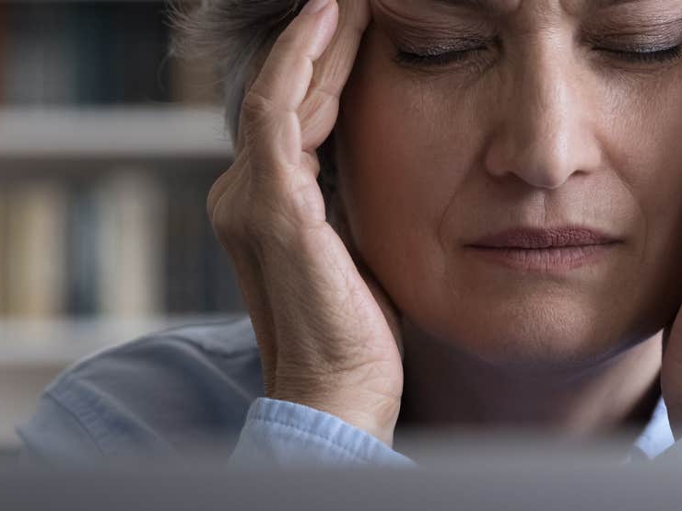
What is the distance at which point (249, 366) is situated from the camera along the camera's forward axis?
130 centimetres

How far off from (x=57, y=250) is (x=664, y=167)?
87.6 inches

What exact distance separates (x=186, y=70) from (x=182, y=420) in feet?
6.27

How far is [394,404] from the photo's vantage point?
1096 millimetres

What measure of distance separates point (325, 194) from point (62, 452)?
0.27 meters

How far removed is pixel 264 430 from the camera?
3.37 feet

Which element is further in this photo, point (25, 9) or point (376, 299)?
point (25, 9)

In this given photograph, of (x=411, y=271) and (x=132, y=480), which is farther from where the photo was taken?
(x=411, y=271)

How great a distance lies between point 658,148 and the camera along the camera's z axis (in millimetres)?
1059

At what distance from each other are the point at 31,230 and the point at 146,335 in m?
1.84

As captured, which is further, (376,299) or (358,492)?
(376,299)

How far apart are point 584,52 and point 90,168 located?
2.38m

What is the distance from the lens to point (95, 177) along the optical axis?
11.0ft

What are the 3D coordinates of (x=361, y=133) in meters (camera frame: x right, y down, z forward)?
(0.01, -0.09, 1.14)

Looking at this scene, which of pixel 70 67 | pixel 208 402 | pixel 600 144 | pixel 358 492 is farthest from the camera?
pixel 70 67

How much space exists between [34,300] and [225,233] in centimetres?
206

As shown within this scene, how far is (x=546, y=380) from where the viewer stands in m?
1.14

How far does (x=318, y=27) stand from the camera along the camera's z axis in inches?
44.2

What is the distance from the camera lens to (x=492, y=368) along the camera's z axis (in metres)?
1.14

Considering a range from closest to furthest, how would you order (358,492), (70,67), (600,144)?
(358,492) < (600,144) < (70,67)

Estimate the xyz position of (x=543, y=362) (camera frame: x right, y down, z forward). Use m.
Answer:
(0.13, 0.07, 1.07)

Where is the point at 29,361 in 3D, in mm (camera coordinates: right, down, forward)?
(-588, 201, 3162)

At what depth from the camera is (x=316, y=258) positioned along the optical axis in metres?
1.10
